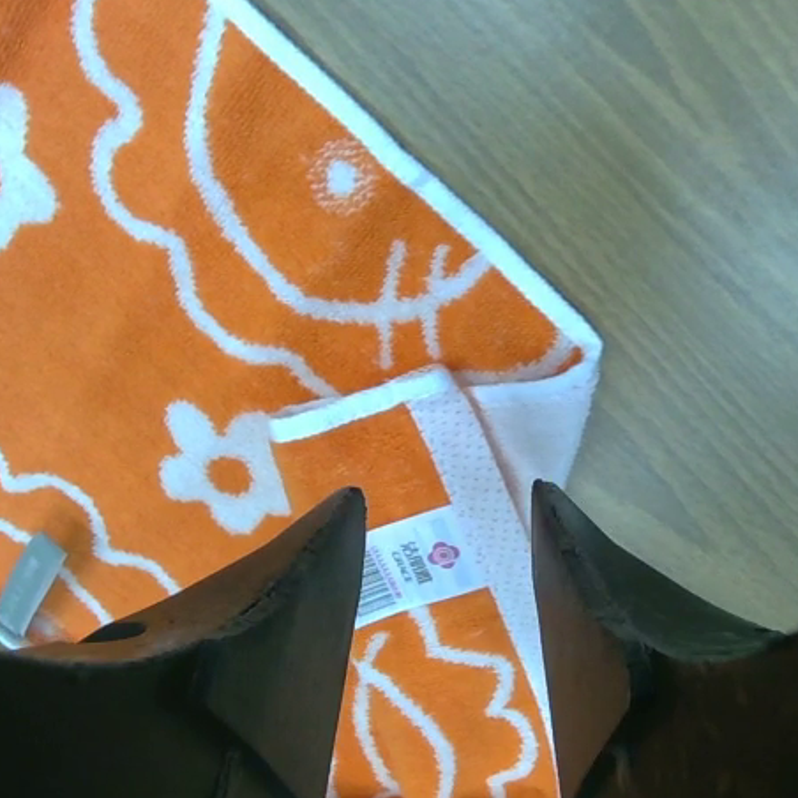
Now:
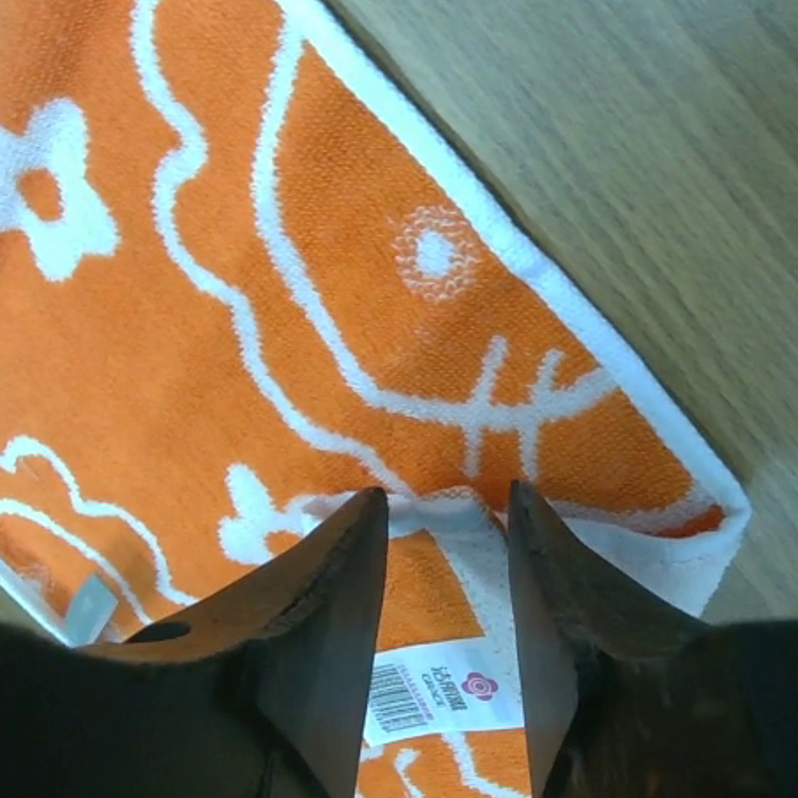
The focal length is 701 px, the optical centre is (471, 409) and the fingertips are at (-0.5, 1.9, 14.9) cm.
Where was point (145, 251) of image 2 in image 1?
[83, 212]
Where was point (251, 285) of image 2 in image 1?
[186, 227]
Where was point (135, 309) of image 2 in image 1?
[72, 269]
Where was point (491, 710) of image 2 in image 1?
[454, 577]
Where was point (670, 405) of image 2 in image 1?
[531, 273]
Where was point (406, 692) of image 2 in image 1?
[377, 574]
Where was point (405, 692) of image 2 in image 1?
[376, 574]
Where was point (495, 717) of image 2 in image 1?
[456, 584]
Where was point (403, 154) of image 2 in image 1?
[311, 102]
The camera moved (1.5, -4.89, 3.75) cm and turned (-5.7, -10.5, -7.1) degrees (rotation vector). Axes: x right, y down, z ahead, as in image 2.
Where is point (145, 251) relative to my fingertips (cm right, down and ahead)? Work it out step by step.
In image 1: (83, 212)
Lens distortion: small
Corrected for the turn = (83, 212) rotated by (5.7, 10.5, 7.1) degrees = (256, 115)
Shift in y = 115 - 251 = -136 px
Pixels from centre = 115 - 409 = -294 px
Depth = (focal length × move down - pixels from centre × move ahead) / shift = (701 × (-4.89) - (-294) × 3.75) / (-136) = (-3427.89 - (-1102.5)) / (-136) = -2325.39 / (-136) = 17.1 cm
Right of the camera = (x - centre x) × depth / focal length = (145 - 471) × 17.1 / 701 = -8.0 cm
Down from the camera = (y - centre y) × depth / focal length = (251 - 409) × 17.1 / 701 = -3.9 cm
Offset = (right, down, depth) - fingertips = (-8.0, -3.9, 17.1) - (-0.5, 1.9, 14.9) = (-7.5, -5.8, 2.2) cm
Is that point where the fingertips would close? no
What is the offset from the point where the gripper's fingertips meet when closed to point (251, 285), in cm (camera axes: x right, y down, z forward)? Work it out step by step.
In image 1: (186, 227)
Lens distortion: small
Corrected for the turn = (186, 227) rotated by (5.7, 10.5, 7.1) degrees = (348, 136)
Shift in y = 136 - 285 = -149 px
Pixels from centre = 136 - 409 = -273 px
Depth = (focal length × move down - pixels from centre × move ahead) / shift = (701 × (-4.89) - (-273) × 3.75) / (-149) = (-3427.89 - (-1023.75)) / (-149) = -2404.14 / (-149) = 16.1 cm
Right of the camera = (x - centre x) × depth / focal length = (251 - 471) × 16.1 / 701 = -5.1 cm
Down from the camera = (y - centre y) × depth / focal length = (285 - 409) × 16.1 / 701 = -2.8 cm
Offset = (right, down, depth) - fingertips = (-5.1, -2.8, 16.1) - (-0.5, 1.9, 14.9) = (-4.6, -4.7, 1.2) cm
Is that point where the fingertips would close? no
